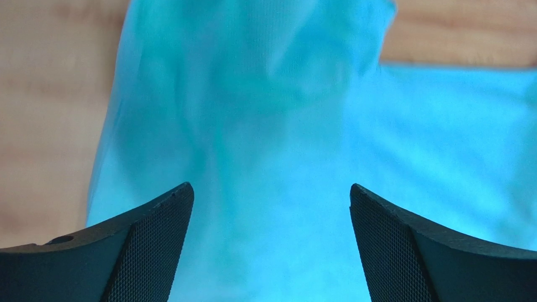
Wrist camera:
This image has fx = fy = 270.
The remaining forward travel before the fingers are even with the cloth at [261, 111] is 2.5 inches.
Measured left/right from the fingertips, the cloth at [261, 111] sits 0.3 inches to the left.
